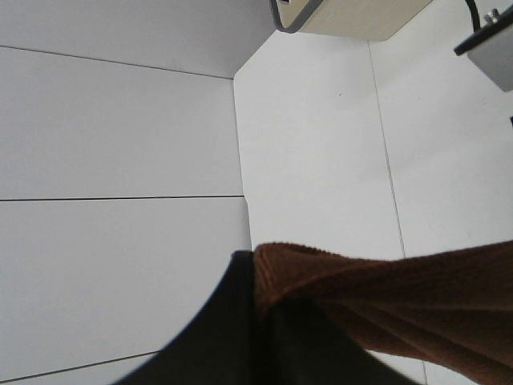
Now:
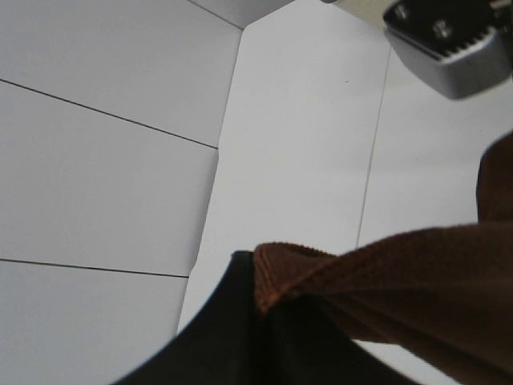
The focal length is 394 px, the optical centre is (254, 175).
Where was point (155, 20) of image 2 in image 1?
[151, 100]
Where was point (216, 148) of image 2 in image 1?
[243, 196]
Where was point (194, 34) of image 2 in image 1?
[189, 99]
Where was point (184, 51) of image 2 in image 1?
[186, 117]
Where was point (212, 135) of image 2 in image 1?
[235, 185]
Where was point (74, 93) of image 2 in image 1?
[100, 189]
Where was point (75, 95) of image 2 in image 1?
[101, 191]
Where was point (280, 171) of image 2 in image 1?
[307, 198]
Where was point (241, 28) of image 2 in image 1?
[230, 78]
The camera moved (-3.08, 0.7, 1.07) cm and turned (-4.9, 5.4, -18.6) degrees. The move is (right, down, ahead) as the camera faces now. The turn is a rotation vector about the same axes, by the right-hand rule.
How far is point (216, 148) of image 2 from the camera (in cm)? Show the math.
Match in image 1: (243, 196)
Lens distortion: small
With the camera's turn undone = (243, 196) rotated by (4.9, -5.4, 18.6) degrees = (206, 152)
Shift in x = 206 - 216 = -10 px
Pixels from centre = 206 - 254 = -48 px
Depth = (focal length * move right - pixels from centre * move ahead) / shift = (394 * (-3.08) - (-48) * 1.07) / (-10) = (-1213.52 - (-51.36)) / (-10) = -1162.16 / (-10) = 116.2 cm
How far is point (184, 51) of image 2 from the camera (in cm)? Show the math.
Match in image 1: (186, 117)
Lens distortion: small
With the camera's turn undone = (186, 117) rotated by (4.9, -5.4, 18.6) degrees = (175, 56)
Shift in x = 175 - 184 = -9 px, too small to triangulate
Depth ≈ 108.8 cm
